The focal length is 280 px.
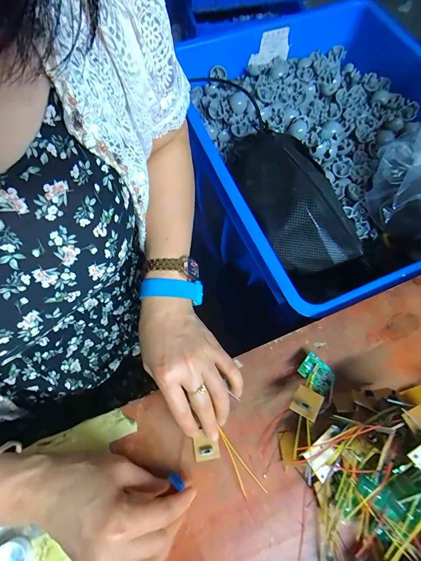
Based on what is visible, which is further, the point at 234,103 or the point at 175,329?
the point at 234,103

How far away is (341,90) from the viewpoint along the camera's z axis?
0.675 meters

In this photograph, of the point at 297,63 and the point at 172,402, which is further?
the point at 297,63

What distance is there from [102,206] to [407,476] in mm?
341

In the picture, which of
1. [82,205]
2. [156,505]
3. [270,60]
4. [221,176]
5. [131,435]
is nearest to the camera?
[82,205]

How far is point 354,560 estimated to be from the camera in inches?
10.52

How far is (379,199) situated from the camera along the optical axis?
52.5 cm

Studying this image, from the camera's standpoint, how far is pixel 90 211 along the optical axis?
0.673ft

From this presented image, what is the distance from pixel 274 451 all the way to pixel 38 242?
0.297 m

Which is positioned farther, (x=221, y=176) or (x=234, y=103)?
(x=234, y=103)

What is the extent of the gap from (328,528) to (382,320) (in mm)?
232

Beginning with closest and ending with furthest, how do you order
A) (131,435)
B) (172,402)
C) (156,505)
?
1. (156,505)
2. (172,402)
3. (131,435)

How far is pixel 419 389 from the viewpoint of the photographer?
27.4 centimetres

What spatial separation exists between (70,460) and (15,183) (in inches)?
8.63

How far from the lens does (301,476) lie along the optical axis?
291mm

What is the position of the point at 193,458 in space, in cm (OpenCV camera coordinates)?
(-1.8, 18.5, 29.1)

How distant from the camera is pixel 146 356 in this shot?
0.278m

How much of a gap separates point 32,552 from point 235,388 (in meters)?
0.239

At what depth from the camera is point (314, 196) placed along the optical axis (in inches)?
16.83

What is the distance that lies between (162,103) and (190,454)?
0.354 m

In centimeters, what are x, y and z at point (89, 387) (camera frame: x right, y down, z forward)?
(-14.7, 13.0, 34.2)

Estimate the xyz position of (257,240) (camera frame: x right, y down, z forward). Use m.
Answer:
(0.068, -0.058, 0.404)

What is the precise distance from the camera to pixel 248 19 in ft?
5.639
